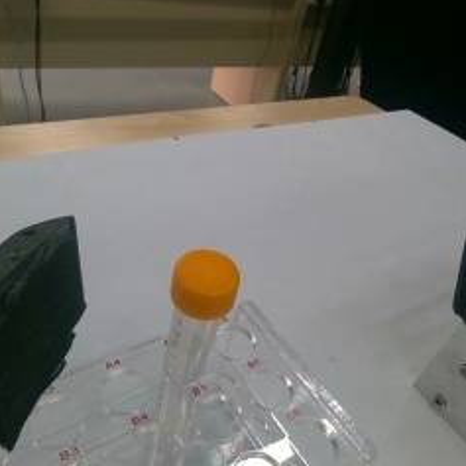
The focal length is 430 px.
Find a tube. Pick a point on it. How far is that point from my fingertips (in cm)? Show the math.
Where the fingertips would meet: pixel (261, 237), depth ≈ 11.2 cm
Tube: pixel (203, 282), depth ≈ 12.9 cm
Forward = object depth - fingertip depth = 12.9 - 11.2 = 1.7 cm
Right of the fingertips ≈ -1.6 cm
Down from the fingertips ≈ 1.4 cm
Total distance = √(forward² + right² + down²) = √(1.7² + (-1.6)² + 1.4²) = 2.7 cm
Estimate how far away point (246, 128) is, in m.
0.503
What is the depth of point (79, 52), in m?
1.459
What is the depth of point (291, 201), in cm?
39.6
